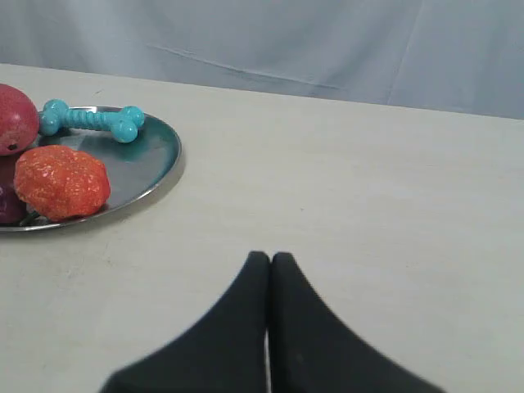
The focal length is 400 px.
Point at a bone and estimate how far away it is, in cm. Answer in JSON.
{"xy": [92, 120], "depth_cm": 51.3}
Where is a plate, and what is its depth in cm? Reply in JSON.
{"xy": [160, 160], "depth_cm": 47.5}
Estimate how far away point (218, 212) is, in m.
0.415
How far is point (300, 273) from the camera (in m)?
0.103
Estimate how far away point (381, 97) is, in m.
1.029
